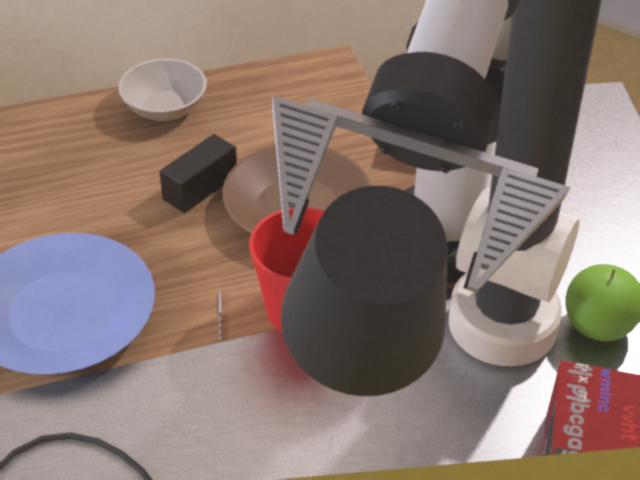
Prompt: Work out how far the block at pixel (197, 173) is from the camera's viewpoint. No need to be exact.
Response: ~1076 millimetres

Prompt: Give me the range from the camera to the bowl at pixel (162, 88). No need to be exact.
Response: ~1223 millimetres

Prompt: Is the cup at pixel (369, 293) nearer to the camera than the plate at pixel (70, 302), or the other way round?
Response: the cup

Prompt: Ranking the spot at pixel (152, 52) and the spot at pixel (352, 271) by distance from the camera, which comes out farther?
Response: the spot at pixel (152, 52)

